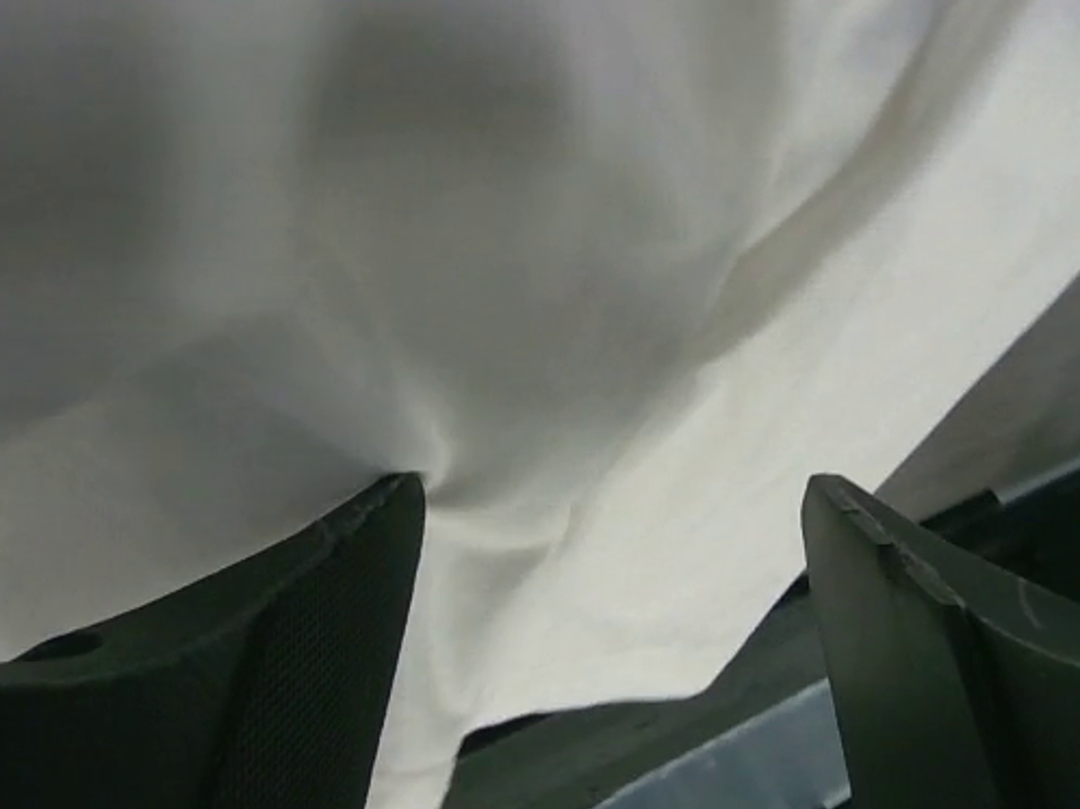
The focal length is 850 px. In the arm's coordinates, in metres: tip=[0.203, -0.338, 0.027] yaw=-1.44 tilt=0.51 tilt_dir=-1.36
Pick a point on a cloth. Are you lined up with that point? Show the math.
Cloth: at (601, 187)
Where the gripper would land: (579, 419)
Gap right in the picture: about 0.006 m
Gap up in the picture: about 0.049 m
Picture right, in the arm's axes = (cos(yaw), sin(yaw)) = (cos(-1.44), sin(-1.44)) = (0.130, -0.991)
Picture up, in the arm's axes = (-sin(yaw), cos(yaw)) = (0.991, 0.130)
Move = gap right * picture right + gap up * picture up = 0.006 * (0.130, -0.991) + 0.049 * (0.991, 0.130) = (0.049, 0.000) m
Target = tip + move = (0.203, -0.338) + (0.049, 0.000) = (0.252, -0.338) m
Length of the move = sqrt(0.049^2 + 0.000^2) = 0.049 m
Lined up (within 0.02 m)? 0.049 >= 0.02, so no
